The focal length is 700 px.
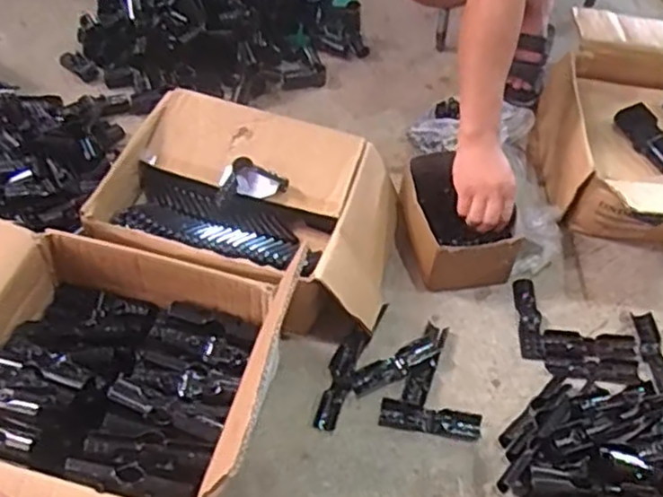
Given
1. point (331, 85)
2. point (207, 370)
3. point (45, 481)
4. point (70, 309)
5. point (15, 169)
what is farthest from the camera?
point (331, 85)

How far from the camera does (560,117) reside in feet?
3.81

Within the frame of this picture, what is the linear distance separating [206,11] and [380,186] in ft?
1.60

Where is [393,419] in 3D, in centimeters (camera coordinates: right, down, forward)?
(8.0, 21.9, 89.8)

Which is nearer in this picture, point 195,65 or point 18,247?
point 18,247

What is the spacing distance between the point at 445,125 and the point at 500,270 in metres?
0.30

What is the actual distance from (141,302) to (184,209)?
0.481 ft

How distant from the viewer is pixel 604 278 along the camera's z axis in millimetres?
1070

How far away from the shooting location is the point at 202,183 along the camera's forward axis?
1.01m

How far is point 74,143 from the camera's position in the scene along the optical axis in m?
1.07

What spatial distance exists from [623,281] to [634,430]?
0.27m

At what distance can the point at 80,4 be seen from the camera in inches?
53.79

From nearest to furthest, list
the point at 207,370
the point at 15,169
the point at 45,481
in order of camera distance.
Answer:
the point at 45,481 → the point at 207,370 → the point at 15,169

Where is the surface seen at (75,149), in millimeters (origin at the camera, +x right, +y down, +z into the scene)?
(-390, -151, 1069)

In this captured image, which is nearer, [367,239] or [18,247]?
[18,247]

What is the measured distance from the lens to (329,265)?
2.928 feet

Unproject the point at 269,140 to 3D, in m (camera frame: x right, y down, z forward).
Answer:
(-0.093, -0.162, 1.049)

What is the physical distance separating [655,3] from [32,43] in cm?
132.6

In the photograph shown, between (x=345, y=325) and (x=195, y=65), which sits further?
(x=195, y=65)

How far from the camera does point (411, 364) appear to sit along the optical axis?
3.101ft

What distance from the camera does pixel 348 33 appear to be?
4.493 ft

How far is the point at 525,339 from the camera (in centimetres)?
98.7

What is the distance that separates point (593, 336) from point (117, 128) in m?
0.83
